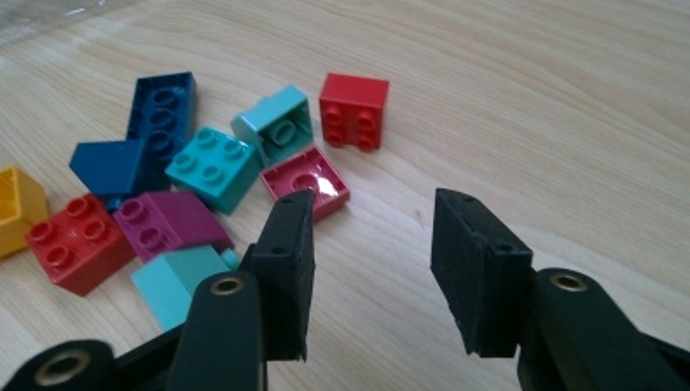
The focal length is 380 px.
* **the pink brick located at (308,180) range from camera (cm):** 18
* **the point at (65,107) range from camera (cm):** 22
* **the red brick located at (355,110) range from camera (cm):** 18
